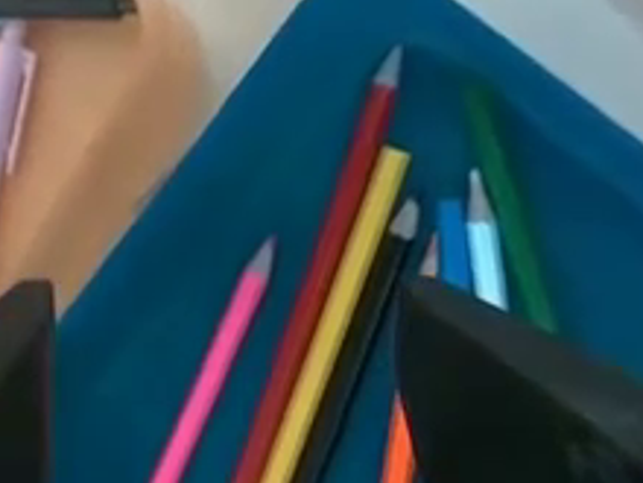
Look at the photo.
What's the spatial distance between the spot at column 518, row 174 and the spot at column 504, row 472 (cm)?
17.7 cm
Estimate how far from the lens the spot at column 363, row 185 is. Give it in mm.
260 mm
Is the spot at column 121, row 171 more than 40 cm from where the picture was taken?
no
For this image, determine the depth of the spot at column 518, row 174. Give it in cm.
25.6 cm
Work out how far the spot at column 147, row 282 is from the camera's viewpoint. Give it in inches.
10.4 in
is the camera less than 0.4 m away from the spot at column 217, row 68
yes
